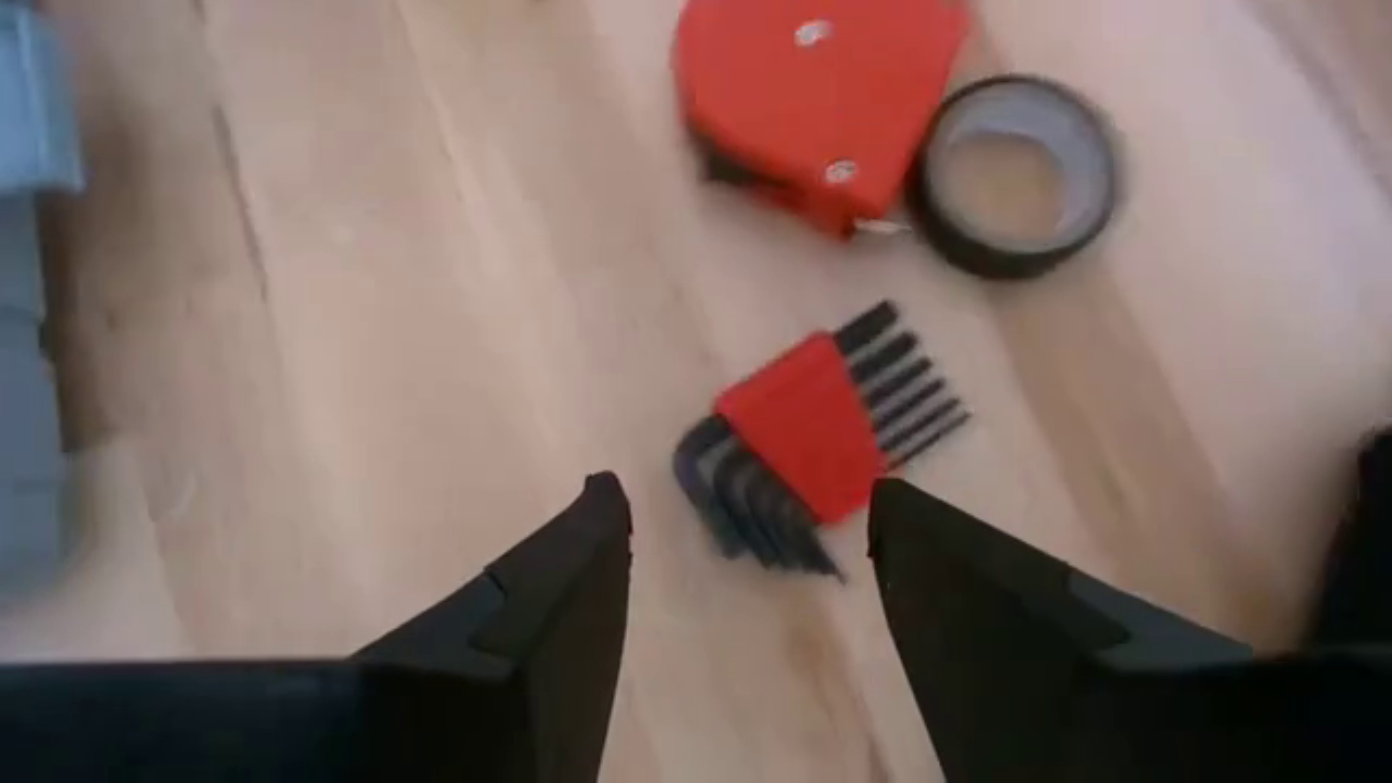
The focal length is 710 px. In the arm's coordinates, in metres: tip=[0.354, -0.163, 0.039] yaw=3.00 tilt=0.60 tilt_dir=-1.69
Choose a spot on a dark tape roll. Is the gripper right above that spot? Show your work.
Dark tape roll: at (1012, 196)
Going straight down, the gripper lands at: (744, 526)
Error right in the picture ≈ 0.061 m
Error up in the picture ≈ 0.073 m
Picture right, in the arm's axes = (cos(yaw), sin(yaw)) = (cos(3.00), sin(3.00)) = (-0.990, 0.141)
Picture up, in the arm's axes = (-sin(yaw), cos(yaw)) = (-0.141, -0.990)
Move = error right * picture right + error up * picture up = 0.061 * (-0.990, 0.141) + 0.073 * (-0.141, -0.990) = (-0.071, -0.064) m
New position = tip + move = (0.354, -0.163) + (-0.071, -0.064) = (0.283, -0.227) m
Distance to move = sqrt((-0.071)^2 + (-0.064)^2) = 0.096 m
Lined up (within 0.02 m)? 0.096 >= 0.02, so no
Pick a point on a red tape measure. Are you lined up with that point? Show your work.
Red tape measure: at (816, 98)
Going straight down, the gripper lands at: (744, 526)
Error right in the picture ≈ 0.015 m
Error up in the picture ≈ 0.086 m
Picture right, in the arm's axes = (cos(yaw), sin(yaw)) = (cos(3.00), sin(3.00)) = (-0.990, 0.141)
Picture up, in the arm's axes = (-sin(yaw), cos(yaw)) = (-0.141, -0.990)
Move = error right * picture right + error up * picture up = 0.015 * (-0.990, 0.141) + 0.086 * (-0.141, -0.990) = (-0.027, -0.083) m
New position = tip + move = (0.354, -0.163) + (-0.027, -0.083) = (0.327, -0.246) m
Distance to move = sqrt((-0.027)^2 + (-0.083)^2) = 0.087 m
Lined up (within 0.02 m)? 0.087 >= 0.02, so no
